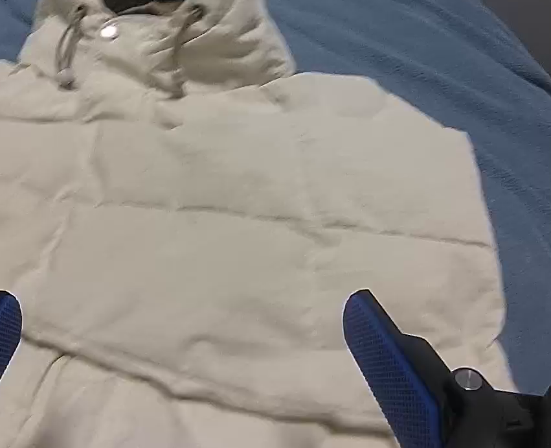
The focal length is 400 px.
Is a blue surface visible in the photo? Yes, it is.
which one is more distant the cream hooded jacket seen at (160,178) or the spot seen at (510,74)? spot seen at (510,74)
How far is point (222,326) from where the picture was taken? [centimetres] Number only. 17.7
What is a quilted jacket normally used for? It is normally worn to keep a person warm.
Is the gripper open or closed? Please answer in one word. Open
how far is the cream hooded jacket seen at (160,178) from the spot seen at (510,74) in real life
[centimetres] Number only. 42.5
